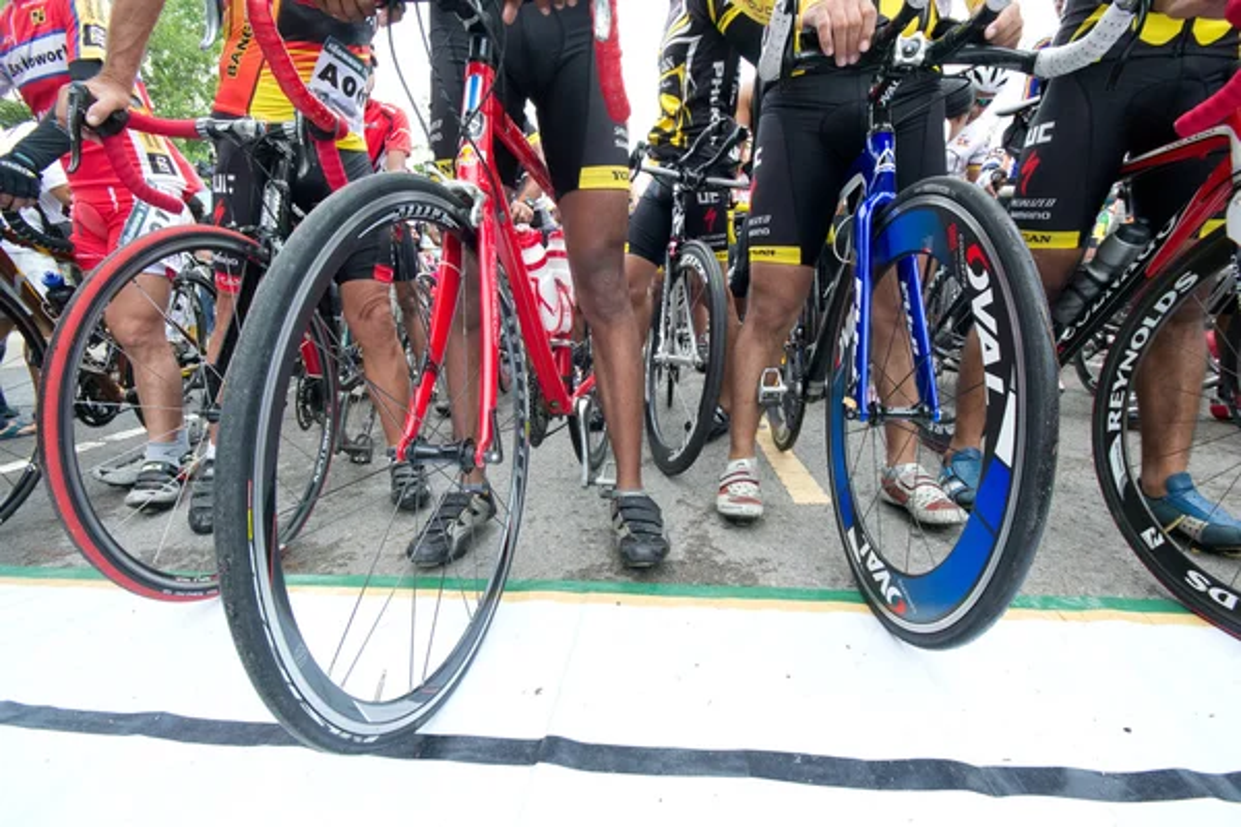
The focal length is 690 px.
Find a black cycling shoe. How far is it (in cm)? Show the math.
Position in the image: (451, 526)
Endpoints: (416, 565), (489, 486)
Span in the image = √((489 - 416)² + (565 - 486)²) = 108 px
Real span ≈ 18.2 cm
Distance from the camera = focal length × real span / span in the image = 690 × 18.2 / 108 = 116.3 cm
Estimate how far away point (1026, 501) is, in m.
0.75
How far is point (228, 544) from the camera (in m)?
0.62
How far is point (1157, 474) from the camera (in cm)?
121.5
